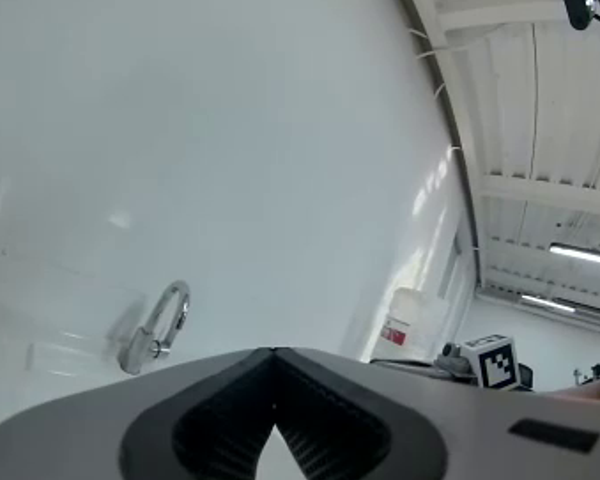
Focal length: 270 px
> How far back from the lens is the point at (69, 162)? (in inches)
15.8 inches
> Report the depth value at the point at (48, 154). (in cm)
36.7 centimetres
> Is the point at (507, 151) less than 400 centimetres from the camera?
yes
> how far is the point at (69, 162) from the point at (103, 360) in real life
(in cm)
44.4 centimetres
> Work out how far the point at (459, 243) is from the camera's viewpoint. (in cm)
388.7 centimetres
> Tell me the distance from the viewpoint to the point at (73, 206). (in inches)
16.8 inches
